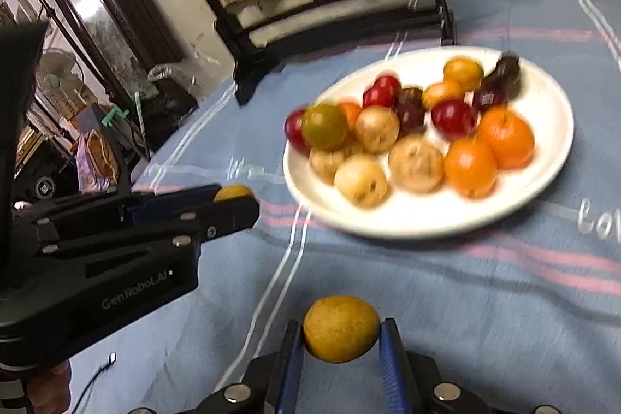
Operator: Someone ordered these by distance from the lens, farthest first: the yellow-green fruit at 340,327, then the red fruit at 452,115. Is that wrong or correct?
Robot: wrong
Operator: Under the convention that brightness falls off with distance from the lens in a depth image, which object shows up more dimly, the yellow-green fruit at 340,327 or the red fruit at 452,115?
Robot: the red fruit
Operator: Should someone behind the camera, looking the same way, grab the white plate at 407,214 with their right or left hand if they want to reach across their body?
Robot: left
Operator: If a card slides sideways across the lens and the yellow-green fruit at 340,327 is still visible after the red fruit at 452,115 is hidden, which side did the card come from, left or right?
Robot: right
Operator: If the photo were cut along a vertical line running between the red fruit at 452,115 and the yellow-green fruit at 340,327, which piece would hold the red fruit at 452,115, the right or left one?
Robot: right
